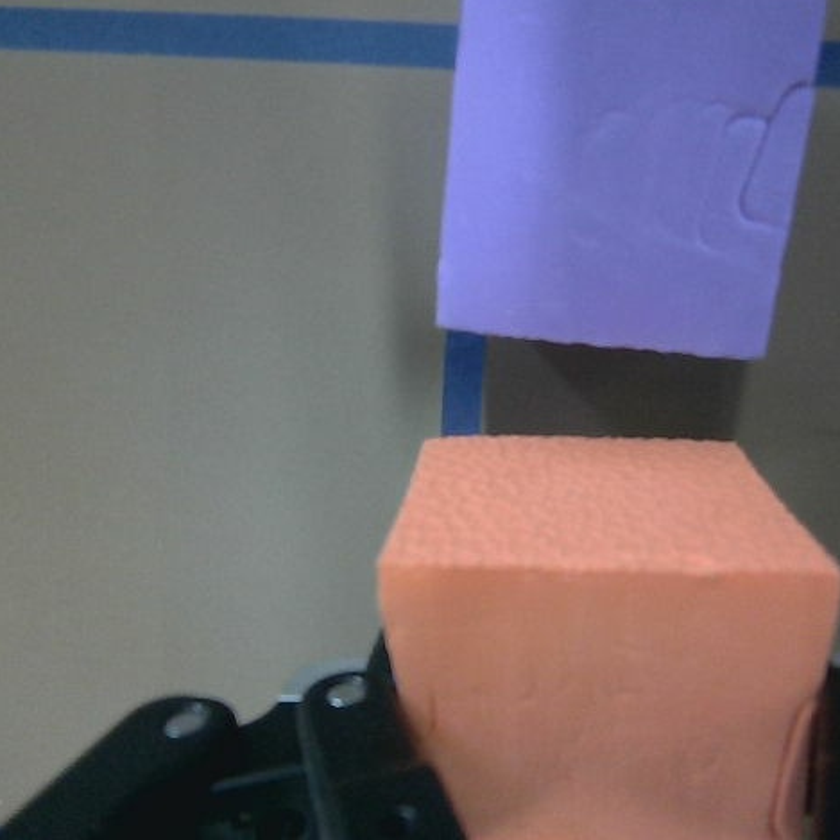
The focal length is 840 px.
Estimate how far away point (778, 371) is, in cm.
20.1
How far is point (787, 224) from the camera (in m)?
0.134
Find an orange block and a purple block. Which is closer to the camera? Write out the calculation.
Orange block: pixel (609, 625), depth ≈ 10.3 cm
Purple block: pixel (625, 160), depth ≈ 13.3 cm
Depths: 10.3 < 13.3
Closer to the camera: orange block
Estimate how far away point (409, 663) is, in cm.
10.6
